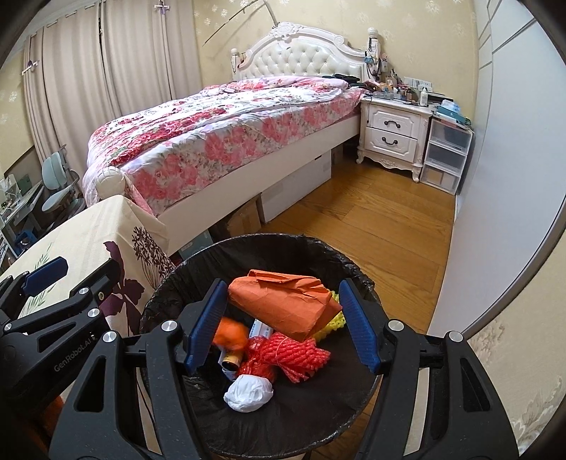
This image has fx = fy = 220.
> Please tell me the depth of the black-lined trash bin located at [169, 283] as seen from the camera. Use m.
Roughly 0.249 m from the viewpoint.
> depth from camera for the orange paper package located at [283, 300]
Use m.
Its depth is about 0.102 m.
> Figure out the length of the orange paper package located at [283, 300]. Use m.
around 0.048 m
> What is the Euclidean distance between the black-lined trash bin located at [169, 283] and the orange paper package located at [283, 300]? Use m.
It's about 0.210 m.
